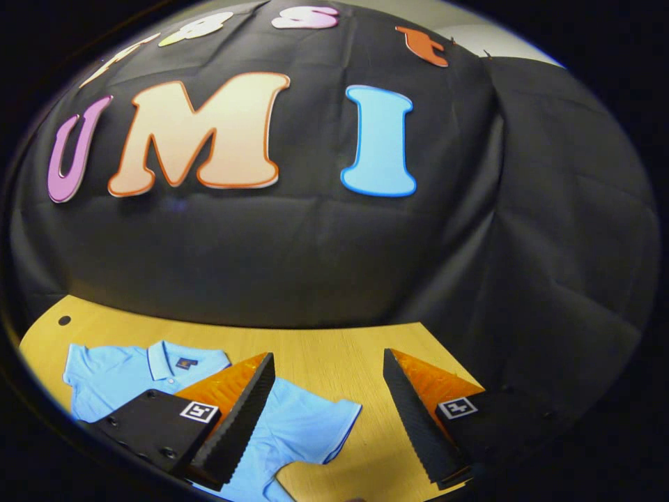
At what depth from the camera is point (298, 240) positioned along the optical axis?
410 millimetres

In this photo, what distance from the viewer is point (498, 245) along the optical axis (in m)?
0.553

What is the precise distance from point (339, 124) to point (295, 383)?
0.536 meters

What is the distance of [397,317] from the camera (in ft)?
1.839

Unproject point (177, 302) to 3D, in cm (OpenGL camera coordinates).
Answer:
(-34.0, -12.4, -38.2)

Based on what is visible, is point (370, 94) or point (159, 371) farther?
point (370, 94)

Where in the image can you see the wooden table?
[113,328]

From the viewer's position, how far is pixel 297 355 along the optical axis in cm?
37.9

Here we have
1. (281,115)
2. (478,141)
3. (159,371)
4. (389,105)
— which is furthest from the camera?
(478,141)

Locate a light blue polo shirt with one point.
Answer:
(301, 425)

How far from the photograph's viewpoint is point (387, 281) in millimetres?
502

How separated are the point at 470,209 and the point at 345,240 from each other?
0.374 meters

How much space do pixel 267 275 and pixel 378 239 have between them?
9.36 inches

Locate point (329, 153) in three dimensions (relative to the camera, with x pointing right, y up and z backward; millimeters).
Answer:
(-8, 206, -377)

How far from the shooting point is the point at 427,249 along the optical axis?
0.509 m

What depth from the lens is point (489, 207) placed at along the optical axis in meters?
0.538

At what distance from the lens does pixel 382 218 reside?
1.452 feet

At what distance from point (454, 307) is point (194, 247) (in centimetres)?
71.2

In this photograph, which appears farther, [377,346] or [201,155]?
[377,346]
